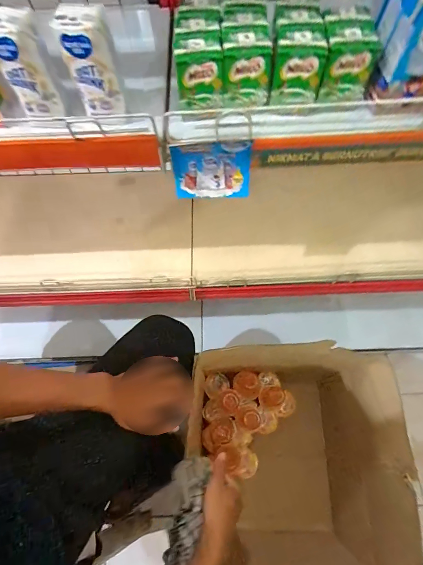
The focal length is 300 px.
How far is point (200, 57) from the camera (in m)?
0.332
